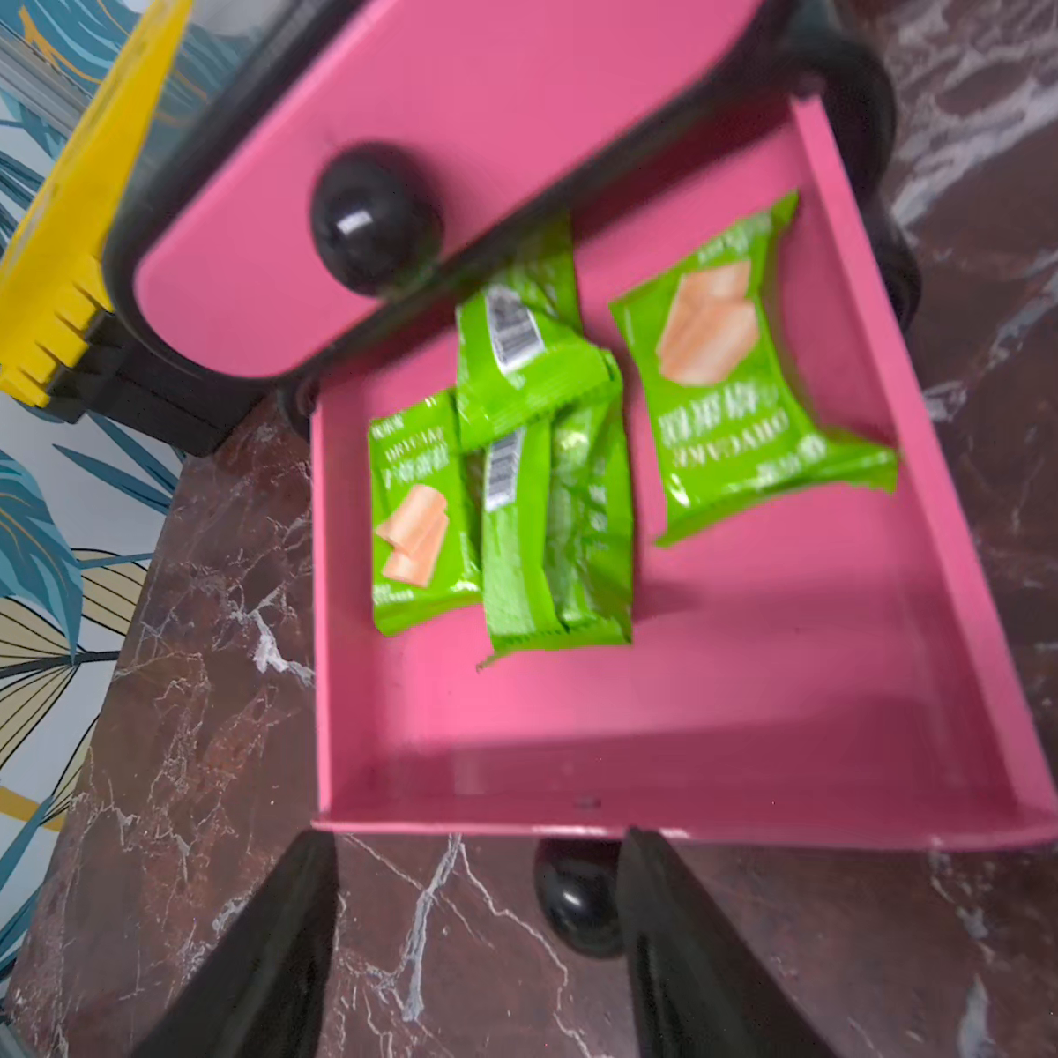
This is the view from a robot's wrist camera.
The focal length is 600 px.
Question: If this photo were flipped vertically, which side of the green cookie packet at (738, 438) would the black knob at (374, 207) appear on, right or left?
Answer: left

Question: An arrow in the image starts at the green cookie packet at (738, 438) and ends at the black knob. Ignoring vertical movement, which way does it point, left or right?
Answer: left

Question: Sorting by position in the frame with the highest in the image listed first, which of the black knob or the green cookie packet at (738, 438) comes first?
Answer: the black knob

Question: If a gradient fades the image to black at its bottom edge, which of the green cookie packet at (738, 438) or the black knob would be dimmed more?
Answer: the green cookie packet

